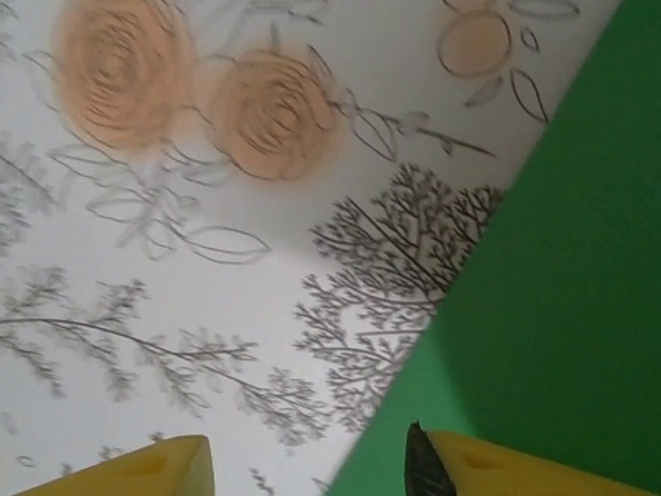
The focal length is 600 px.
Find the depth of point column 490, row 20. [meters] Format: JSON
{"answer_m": 0.105}
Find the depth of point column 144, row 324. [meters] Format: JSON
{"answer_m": 0.149}
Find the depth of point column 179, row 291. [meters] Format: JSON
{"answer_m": 0.143}
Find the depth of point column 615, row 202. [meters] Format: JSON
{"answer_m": 0.094}
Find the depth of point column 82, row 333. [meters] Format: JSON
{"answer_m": 0.158}
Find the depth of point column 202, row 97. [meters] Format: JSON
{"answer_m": 0.129}
